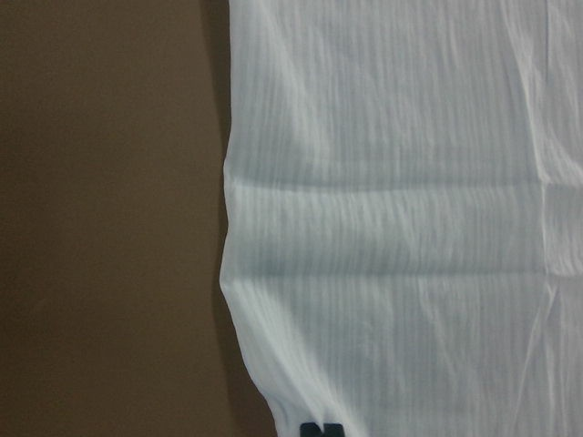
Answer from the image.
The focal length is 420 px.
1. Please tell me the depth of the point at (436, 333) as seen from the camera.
0.191 meters.
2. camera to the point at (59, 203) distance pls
0.181 meters.
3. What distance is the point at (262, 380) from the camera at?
0.171 meters.
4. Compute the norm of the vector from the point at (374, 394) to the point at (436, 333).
0.039 meters.
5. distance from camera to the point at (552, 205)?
0.205 meters.
